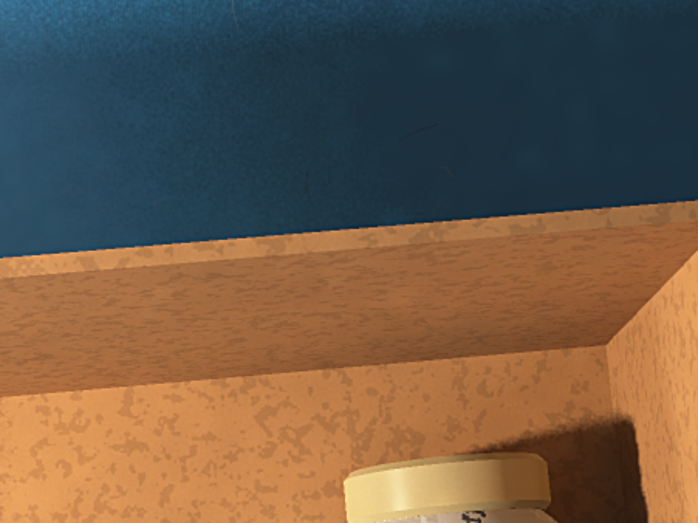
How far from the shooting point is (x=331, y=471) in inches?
21.76

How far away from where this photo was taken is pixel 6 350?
47.8 centimetres

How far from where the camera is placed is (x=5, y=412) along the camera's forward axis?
554 mm

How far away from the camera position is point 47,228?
1.867 ft

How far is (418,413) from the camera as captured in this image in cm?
55.7

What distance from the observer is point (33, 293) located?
1.348 ft

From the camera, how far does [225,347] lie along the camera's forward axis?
504mm

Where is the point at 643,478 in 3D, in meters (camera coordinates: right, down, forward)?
(0.081, 0.060, 0.520)

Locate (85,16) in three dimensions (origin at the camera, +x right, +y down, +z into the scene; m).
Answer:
(-0.081, -0.075, 0.583)

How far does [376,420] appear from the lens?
55.6 centimetres

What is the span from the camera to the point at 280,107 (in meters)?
0.579

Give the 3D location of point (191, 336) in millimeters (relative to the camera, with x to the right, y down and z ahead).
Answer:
(-40, 19, 482)
